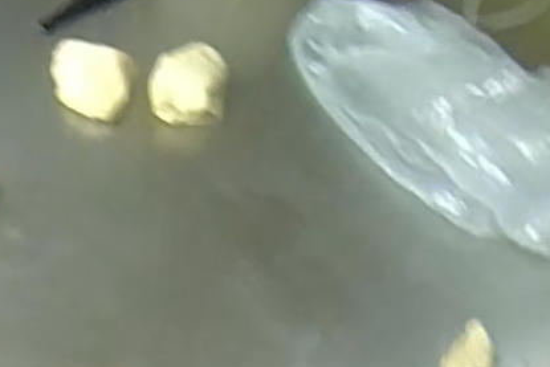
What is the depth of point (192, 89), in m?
0.666
